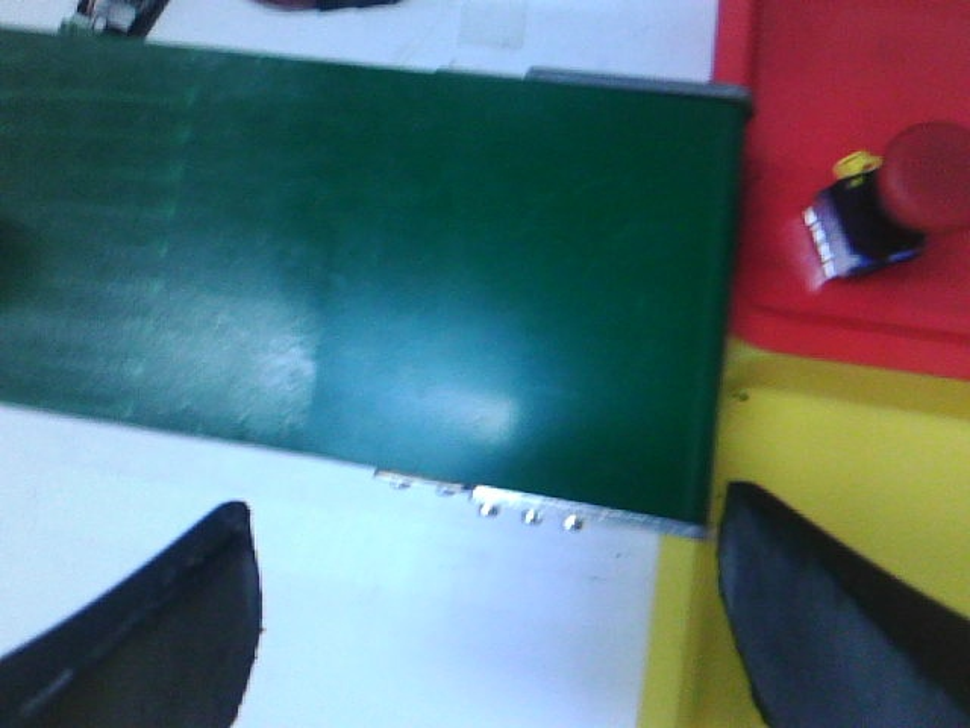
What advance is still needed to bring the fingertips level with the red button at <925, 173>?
0.147 meters
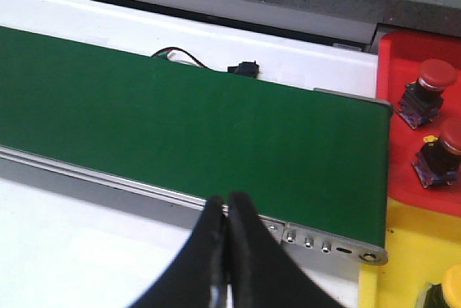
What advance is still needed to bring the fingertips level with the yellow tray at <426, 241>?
0.219 meters
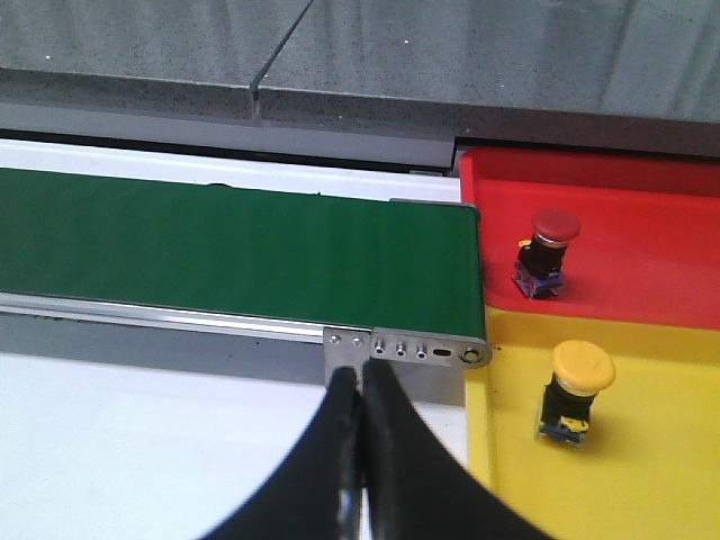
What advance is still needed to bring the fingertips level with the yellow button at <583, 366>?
0.201 meters
